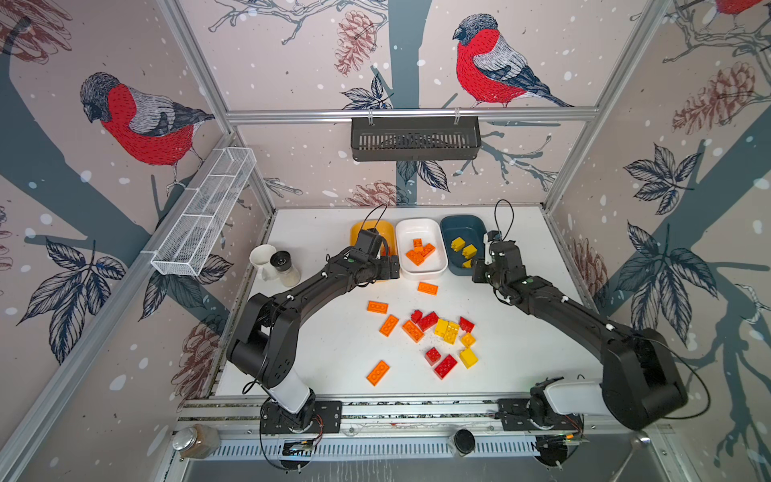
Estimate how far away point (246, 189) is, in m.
1.111
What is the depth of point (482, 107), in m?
0.962
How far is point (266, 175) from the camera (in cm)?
115.4
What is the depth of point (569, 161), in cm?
108.9
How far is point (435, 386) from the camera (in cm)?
80.5
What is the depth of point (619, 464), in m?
0.685
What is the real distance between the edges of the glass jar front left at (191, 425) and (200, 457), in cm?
7.8
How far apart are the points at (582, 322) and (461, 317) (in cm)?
42.1
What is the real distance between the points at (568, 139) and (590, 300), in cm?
57.3
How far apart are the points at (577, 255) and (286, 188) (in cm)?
116.0
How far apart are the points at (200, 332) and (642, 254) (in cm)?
124.7
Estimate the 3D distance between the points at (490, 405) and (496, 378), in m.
0.071
